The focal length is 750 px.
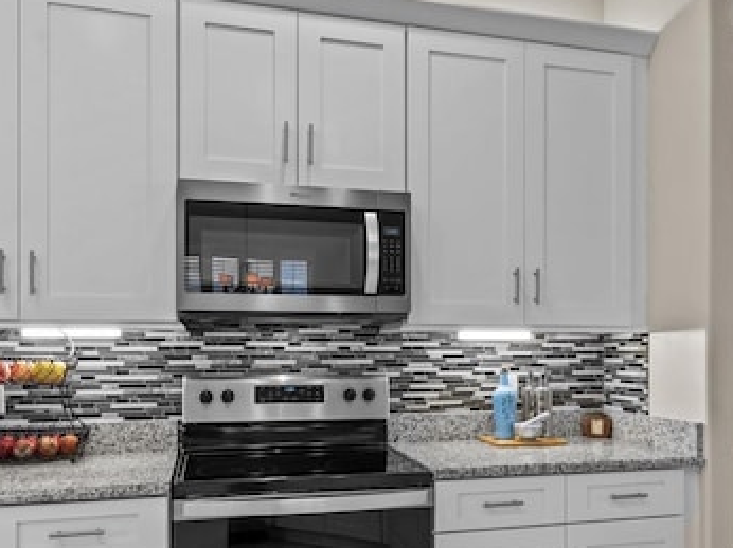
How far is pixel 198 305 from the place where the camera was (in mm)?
2377

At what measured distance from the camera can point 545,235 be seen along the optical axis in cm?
276

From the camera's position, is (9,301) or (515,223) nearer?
(9,301)

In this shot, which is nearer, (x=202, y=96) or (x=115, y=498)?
(x=115, y=498)

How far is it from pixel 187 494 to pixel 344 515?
1.47 ft

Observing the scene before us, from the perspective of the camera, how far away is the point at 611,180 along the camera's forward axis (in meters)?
2.86

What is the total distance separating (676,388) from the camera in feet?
8.64

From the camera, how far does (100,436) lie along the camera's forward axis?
8.44 ft

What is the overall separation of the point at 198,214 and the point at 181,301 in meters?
0.28

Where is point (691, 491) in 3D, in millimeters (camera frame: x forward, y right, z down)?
(2482, 1120, 751)

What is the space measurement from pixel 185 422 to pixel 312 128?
110 cm

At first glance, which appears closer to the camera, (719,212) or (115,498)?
(115,498)

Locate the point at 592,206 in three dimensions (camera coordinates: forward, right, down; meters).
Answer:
(2.82, 0.84, -0.25)

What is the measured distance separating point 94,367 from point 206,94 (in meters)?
1.00

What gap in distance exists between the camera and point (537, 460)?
2.40 m

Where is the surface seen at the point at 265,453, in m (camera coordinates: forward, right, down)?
(2.62, -0.35, 0.64)

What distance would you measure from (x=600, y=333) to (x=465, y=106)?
97cm

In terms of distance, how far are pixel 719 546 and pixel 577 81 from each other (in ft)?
5.70

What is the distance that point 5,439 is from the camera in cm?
231

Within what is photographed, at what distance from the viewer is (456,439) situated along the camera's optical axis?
2885mm

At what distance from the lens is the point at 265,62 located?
8.44ft
